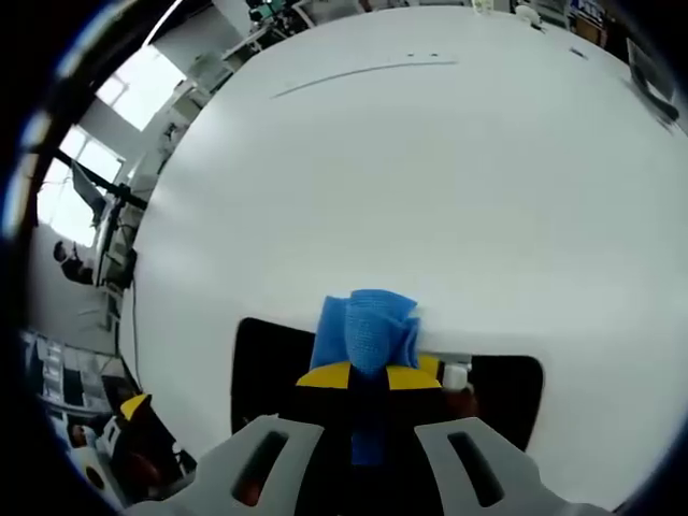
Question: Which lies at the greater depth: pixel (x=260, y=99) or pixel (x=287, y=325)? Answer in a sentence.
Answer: Pixel (x=260, y=99) is further away.

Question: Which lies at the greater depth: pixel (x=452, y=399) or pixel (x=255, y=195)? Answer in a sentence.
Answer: Pixel (x=255, y=195) is further away.

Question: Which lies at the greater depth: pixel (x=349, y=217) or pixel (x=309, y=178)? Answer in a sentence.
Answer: Pixel (x=309, y=178) is further away.

